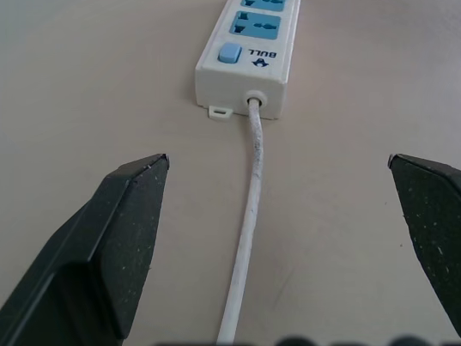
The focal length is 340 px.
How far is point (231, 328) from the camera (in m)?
0.14
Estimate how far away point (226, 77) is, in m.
0.21
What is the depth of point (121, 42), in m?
0.28
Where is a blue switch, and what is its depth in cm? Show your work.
Pixel: (227, 52)
Opposite edges: (220, 50), (240, 55)
Size in the image = √((240 − 220)² + (55 − 50)²) = 21 px
Real size ≈ 1.3 cm
Distance from the camera = focal length × real size ÷ size in the image = 340 × 1.3 ÷ 21 = 21.0 cm
